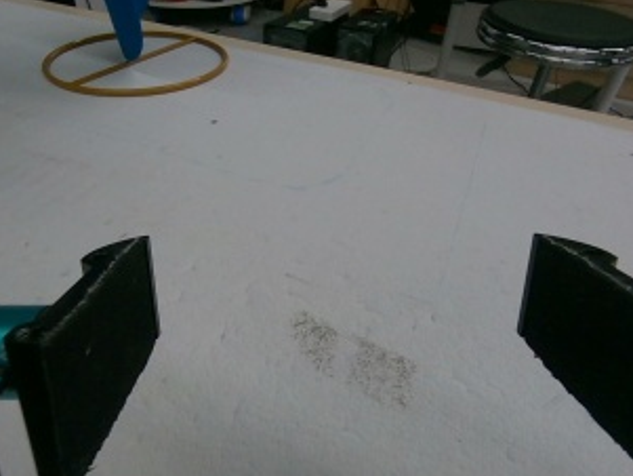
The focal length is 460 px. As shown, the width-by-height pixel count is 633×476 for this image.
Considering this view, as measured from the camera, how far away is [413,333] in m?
0.189

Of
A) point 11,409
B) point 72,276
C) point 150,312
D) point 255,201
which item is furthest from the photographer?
point 255,201

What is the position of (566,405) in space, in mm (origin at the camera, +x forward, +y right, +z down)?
(169, 90, 61)

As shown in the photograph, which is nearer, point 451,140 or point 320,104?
point 451,140

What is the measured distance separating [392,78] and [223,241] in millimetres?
262

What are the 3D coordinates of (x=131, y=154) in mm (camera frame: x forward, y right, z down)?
(282, -117, -52)

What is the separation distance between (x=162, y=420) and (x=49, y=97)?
0.296 meters

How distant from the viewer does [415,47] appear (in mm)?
2503

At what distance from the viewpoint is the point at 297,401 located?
0.528ft

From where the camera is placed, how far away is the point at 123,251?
85 mm

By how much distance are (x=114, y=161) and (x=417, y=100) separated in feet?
0.789

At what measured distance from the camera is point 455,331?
19.2 cm

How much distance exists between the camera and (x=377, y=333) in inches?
7.38

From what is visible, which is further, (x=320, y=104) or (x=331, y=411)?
(x=320, y=104)

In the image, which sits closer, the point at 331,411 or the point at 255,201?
the point at 331,411

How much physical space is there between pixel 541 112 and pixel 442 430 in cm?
31.0

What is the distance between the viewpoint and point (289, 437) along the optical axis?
15.0cm

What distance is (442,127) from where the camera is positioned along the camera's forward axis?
343 mm

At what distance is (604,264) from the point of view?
8.6cm

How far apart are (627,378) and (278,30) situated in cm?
161.2

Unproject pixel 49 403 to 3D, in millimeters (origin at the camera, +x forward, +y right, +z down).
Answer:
(59, -36, 22)

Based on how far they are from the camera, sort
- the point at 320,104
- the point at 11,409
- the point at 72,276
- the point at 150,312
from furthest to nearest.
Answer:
the point at 320,104 > the point at 72,276 > the point at 11,409 > the point at 150,312

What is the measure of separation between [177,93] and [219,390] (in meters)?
0.271
